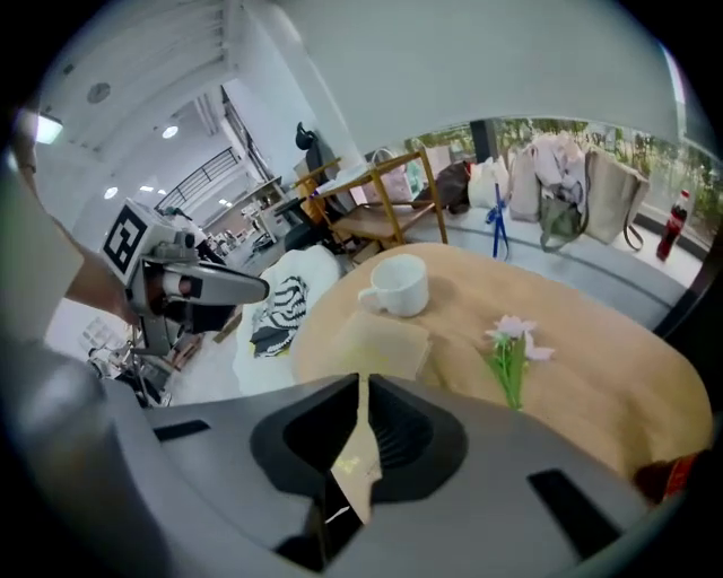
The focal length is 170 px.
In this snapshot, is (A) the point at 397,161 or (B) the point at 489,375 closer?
(B) the point at 489,375

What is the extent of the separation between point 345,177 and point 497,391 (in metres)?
0.942

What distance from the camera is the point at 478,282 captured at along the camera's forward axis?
317 mm

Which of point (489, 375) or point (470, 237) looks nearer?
point (489, 375)

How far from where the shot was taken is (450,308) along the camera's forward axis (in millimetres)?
305

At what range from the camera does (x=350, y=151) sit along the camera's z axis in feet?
3.699

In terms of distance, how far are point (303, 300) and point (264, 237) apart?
7.079 feet

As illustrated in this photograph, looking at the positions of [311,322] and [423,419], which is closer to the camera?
[423,419]

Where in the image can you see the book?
(377,340)

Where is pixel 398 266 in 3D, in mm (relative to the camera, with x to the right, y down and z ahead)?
(66, -48, 339)

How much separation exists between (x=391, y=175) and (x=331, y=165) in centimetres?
38.5

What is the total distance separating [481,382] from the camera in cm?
19.7

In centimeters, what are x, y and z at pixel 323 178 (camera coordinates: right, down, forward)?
(-30.5, -81.5, 109.5)

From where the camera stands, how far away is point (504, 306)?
0.257 metres

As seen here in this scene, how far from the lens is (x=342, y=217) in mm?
1120

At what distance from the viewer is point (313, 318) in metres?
0.444

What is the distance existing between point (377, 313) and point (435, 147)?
145.9 centimetres

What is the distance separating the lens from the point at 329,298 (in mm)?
479
